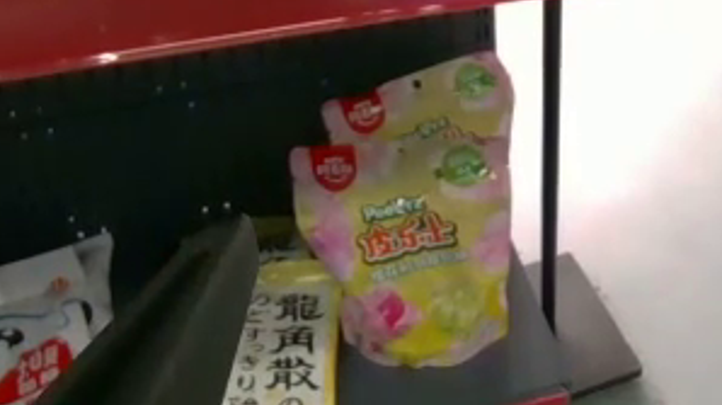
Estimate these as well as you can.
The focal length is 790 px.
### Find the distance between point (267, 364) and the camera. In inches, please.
27.7

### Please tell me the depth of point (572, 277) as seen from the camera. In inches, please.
54.8

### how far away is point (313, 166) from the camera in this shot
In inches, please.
25.1

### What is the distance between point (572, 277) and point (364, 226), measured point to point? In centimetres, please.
84.8

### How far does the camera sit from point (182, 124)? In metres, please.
0.822

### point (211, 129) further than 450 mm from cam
Yes

